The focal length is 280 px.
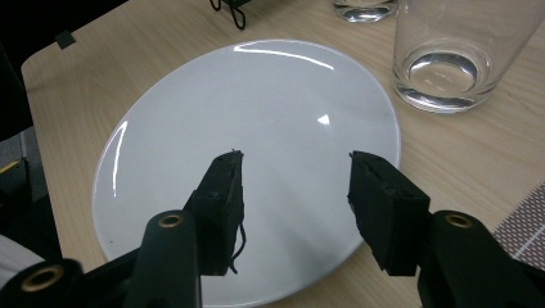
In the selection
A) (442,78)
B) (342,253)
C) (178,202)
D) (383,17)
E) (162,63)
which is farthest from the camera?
(162,63)

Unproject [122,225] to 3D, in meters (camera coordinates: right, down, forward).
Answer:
(-0.092, 0.044, 0.171)

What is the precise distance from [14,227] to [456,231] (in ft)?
1.233

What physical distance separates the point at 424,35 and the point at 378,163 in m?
0.110

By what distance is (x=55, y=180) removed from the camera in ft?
0.762

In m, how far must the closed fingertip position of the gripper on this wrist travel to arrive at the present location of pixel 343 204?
0.056

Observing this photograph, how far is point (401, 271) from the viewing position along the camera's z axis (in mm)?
73

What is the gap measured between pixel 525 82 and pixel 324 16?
0.570ft

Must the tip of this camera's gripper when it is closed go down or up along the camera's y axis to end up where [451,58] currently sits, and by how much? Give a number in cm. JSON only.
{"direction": "up", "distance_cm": 5.9}

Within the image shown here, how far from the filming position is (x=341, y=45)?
24.7cm

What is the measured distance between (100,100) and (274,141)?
0.200 meters

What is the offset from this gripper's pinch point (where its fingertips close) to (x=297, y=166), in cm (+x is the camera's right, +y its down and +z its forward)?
(0.8, 0.2, 6.9)

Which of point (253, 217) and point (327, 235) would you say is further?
point (253, 217)

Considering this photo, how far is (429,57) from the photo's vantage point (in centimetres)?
15.7

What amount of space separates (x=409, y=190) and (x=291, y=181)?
0.352ft

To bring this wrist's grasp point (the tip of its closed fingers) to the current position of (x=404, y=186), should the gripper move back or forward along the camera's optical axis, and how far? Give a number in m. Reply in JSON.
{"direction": "back", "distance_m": 0.039}

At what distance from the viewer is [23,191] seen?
1.111m

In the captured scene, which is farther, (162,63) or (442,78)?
(162,63)

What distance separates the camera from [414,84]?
0.177 metres

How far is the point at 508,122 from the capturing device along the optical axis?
0.564 ft

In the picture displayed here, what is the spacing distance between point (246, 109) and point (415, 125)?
12.2 cm

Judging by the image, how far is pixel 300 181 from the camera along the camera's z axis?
0.573 ft

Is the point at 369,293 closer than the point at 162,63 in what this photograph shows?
Yes

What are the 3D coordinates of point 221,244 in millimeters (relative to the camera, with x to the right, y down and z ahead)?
(-13, 23, 72)

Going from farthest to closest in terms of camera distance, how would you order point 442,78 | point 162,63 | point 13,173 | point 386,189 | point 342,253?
1. point 13,173
2. point 162,63
3. point 442,78
4. point 342,253
5. point 386,189

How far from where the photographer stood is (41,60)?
1.183 ft

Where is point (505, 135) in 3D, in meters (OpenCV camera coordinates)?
(0.141, -0.011, 0.167)
